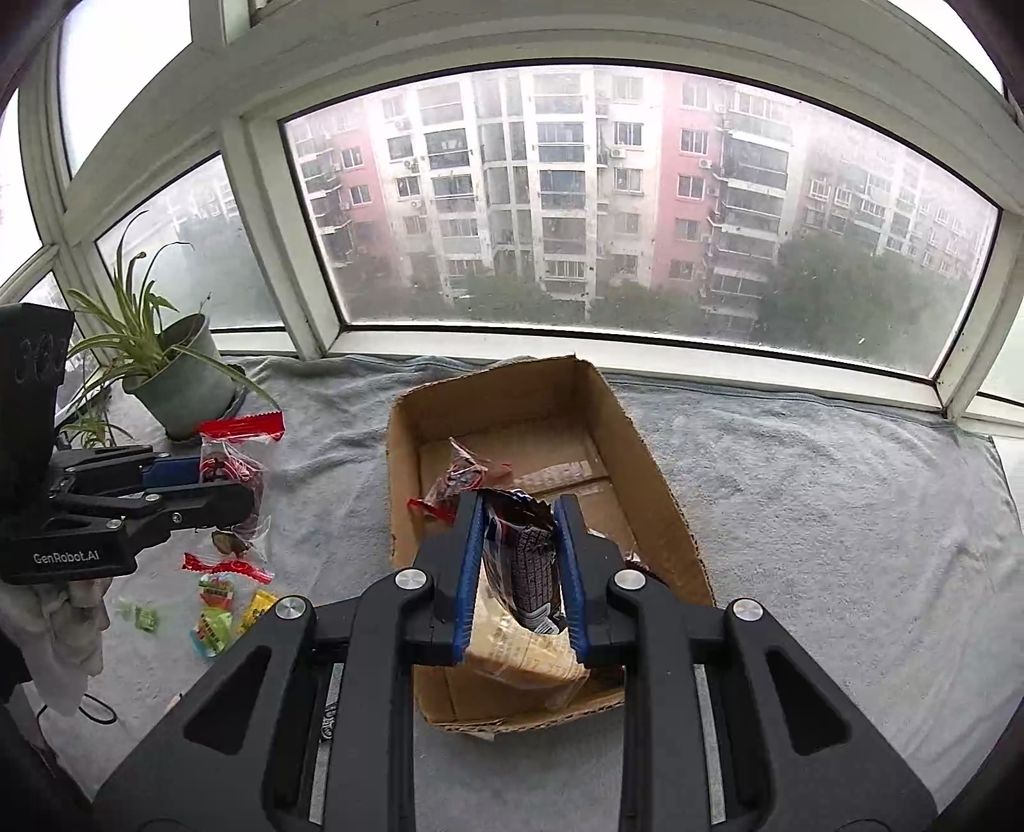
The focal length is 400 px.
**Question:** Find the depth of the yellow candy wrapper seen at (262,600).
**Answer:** 24.5 centimetres

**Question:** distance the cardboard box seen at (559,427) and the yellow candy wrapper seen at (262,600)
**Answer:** 30.3 centimetres

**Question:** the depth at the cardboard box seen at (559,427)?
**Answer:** 35.3 centimetres

